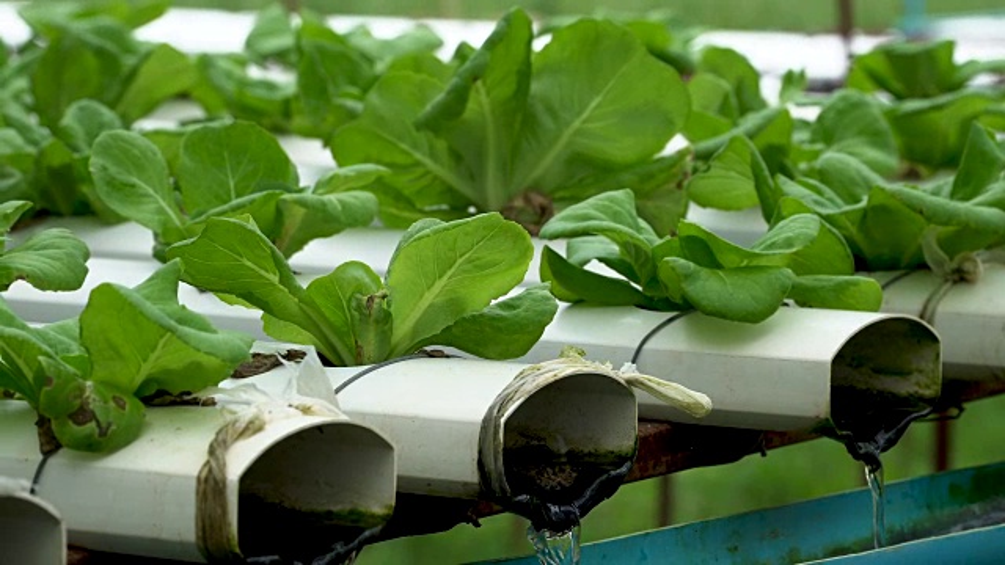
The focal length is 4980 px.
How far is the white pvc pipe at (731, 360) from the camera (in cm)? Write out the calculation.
Edges: (520, 360), (942, 365)
True span ~ 25.1 cm
Span in the image = sqrt((942 - 520)**2 + (365 - 360)**2) = 422 px
Depth = focal length * true span / span in the image = 4980 * 25.1 / 422 = 296.2 cm
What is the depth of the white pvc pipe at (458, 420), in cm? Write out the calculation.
Edges: (337, 405), (637, 405)
True span ~ 17.1 cm
Span in the image = 637 - 337 = 300 px
Depth = focal length * true span / span in the image = 4980 * 17.1 / 300 = 283.9 cm
